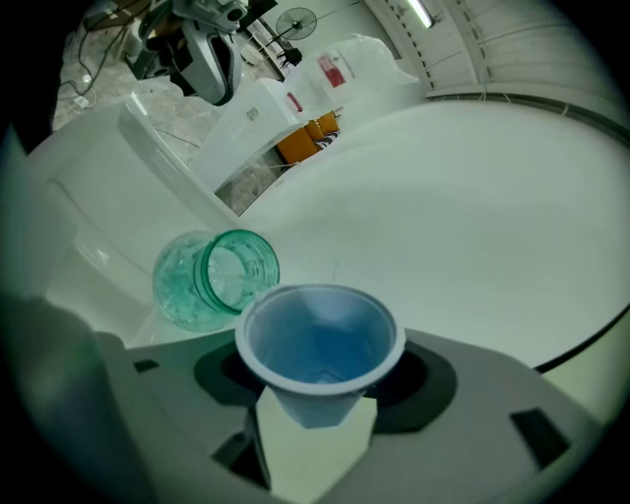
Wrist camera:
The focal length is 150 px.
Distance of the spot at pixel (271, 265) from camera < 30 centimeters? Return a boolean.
True
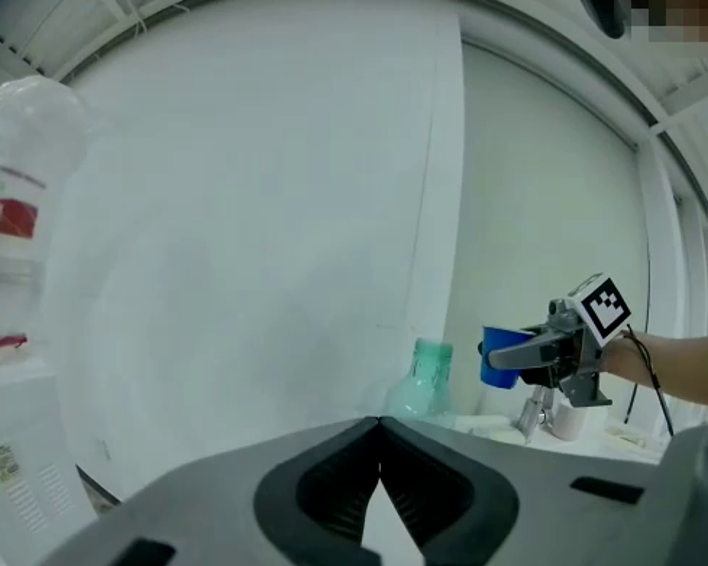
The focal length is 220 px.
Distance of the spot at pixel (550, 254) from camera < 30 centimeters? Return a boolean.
False
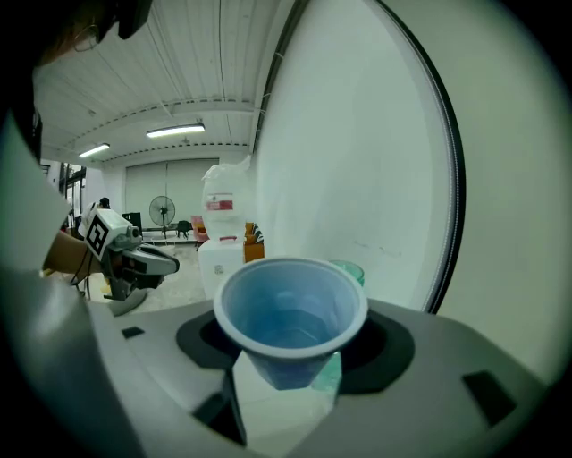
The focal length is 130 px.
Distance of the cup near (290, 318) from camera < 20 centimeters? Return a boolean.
True
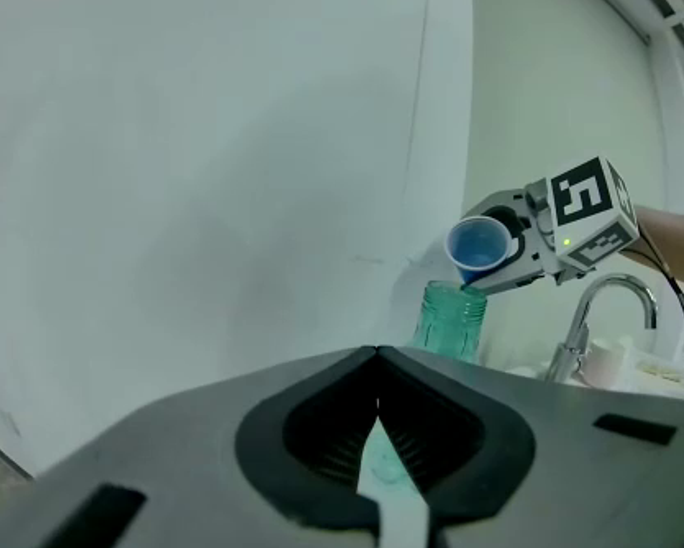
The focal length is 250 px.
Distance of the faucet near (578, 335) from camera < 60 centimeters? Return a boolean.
True
